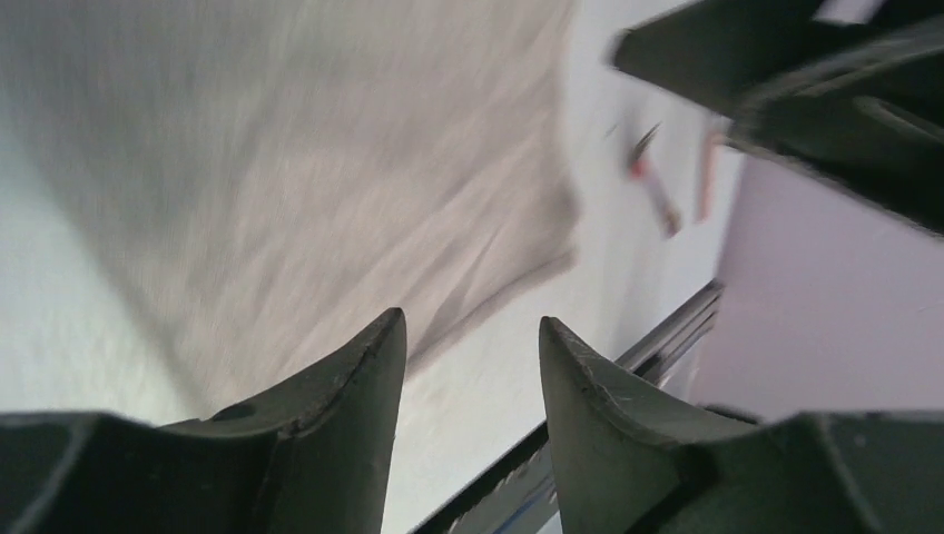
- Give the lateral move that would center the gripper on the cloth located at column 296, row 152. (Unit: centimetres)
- 6.8 cm left
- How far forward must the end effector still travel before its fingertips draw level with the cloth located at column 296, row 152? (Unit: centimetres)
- roughly 7.3 cm
